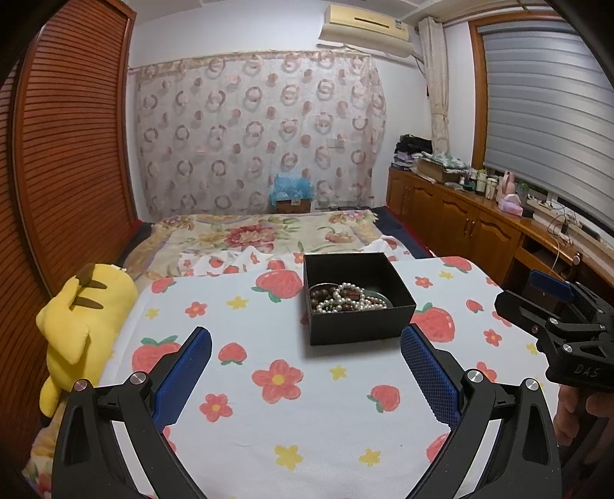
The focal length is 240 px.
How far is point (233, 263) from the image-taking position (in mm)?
835

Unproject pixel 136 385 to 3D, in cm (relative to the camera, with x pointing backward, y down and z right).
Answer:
(-5.5, 4.1, -5.6)

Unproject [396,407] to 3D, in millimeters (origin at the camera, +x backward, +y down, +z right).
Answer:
(-200, 154, 94)

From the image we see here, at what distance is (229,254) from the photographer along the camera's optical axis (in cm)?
98.9

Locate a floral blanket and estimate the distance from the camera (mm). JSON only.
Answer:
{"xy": [269, 234], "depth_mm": 1223}

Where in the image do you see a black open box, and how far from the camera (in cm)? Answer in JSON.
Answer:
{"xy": [361, 326], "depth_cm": 26.5}

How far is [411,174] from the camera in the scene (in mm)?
1844

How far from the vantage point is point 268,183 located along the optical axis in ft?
6.723

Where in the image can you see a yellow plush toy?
(81,326)

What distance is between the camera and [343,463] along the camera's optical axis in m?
0.153

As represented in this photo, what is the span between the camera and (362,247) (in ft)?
3.649

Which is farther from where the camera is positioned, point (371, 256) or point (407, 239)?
point (407, 239)

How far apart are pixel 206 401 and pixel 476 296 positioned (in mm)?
449

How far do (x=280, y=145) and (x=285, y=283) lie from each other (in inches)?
72.86

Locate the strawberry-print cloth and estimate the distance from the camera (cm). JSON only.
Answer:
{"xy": [269, 422], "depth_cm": 19.0}

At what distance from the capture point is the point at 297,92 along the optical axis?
5.462ft

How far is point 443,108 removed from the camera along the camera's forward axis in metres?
1.536

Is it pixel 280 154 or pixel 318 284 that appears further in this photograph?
pixel 280 154

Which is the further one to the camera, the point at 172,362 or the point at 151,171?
the point at 151,171

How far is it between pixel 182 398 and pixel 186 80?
7.528 ft

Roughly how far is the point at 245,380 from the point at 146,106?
2.328 metres

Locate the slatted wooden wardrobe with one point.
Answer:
[69, 154]

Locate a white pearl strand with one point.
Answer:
(351, 298)
